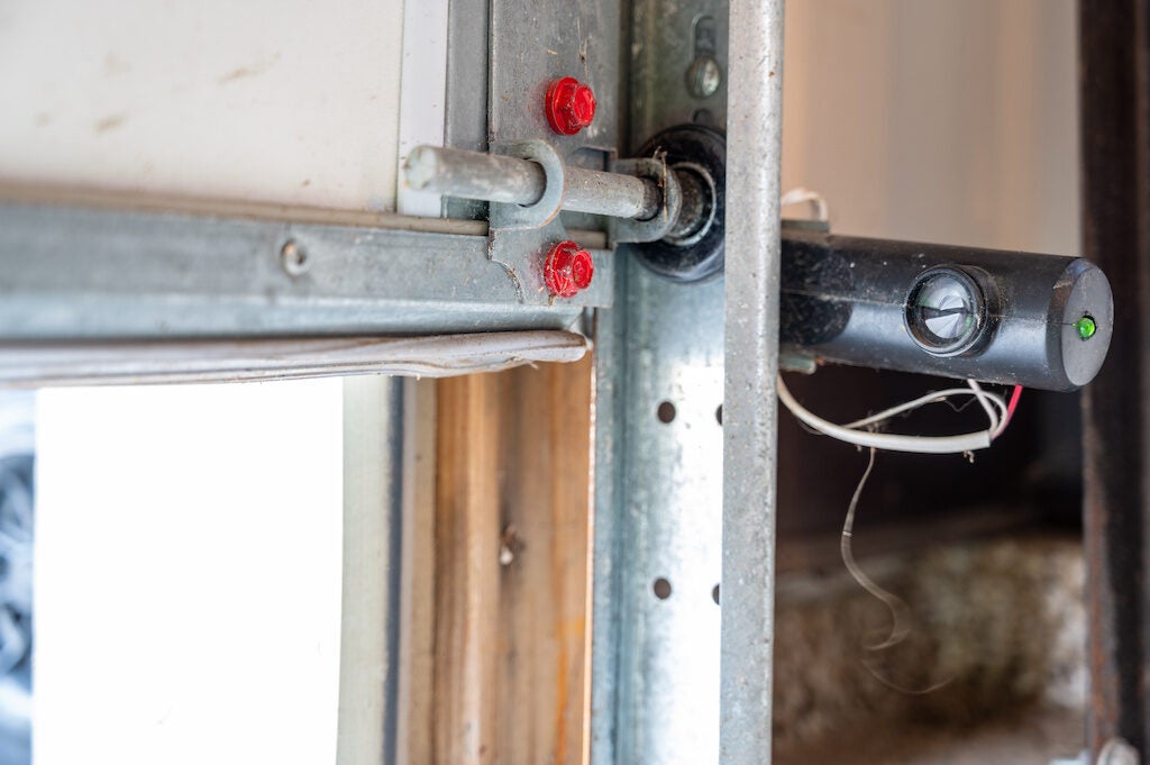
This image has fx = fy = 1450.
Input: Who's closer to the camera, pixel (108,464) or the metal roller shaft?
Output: the metal roller shaft
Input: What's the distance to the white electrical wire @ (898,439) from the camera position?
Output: roughly 41.7 cm
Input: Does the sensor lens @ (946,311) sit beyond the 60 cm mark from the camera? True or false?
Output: false
